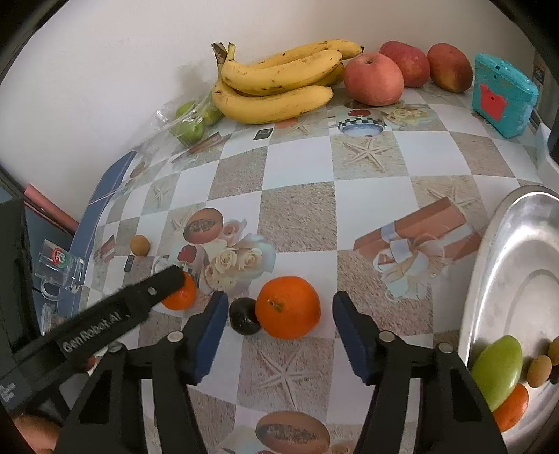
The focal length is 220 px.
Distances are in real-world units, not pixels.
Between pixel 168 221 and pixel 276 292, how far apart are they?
18.4 centimetres

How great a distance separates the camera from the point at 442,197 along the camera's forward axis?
13.1 centimetres

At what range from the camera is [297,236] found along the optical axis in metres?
0.165

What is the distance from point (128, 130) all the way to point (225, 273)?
20.70 inches

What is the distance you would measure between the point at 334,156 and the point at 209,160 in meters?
0.160

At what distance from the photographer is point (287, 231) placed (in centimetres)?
17.0

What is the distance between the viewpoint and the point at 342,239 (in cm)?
15.1

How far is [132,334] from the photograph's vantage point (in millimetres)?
186

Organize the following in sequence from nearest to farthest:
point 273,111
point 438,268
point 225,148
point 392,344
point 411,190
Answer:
point 392,344, point 438,268, point 411,190, point 273,111, point 225,148

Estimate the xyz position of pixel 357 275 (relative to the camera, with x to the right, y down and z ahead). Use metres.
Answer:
(0.053, 0.024, 0.137)

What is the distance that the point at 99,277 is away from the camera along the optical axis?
0.859ft

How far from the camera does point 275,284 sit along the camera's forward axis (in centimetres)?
12.3

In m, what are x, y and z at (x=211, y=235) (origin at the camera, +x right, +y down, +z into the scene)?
(-0.064, -0.005, 0.199)

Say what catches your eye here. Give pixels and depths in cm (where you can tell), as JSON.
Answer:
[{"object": "metal tray", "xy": [506, 244]}, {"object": "glass mug", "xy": [59, 269]}, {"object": "small dark fruit", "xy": [244, 316], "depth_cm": 13.2}, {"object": "teal box", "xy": [501, 94]}]

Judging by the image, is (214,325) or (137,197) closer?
(214,325)

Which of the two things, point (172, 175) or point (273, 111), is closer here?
point (273, 111)

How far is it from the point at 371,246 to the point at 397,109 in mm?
175

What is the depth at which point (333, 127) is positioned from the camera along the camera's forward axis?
201 millimetres
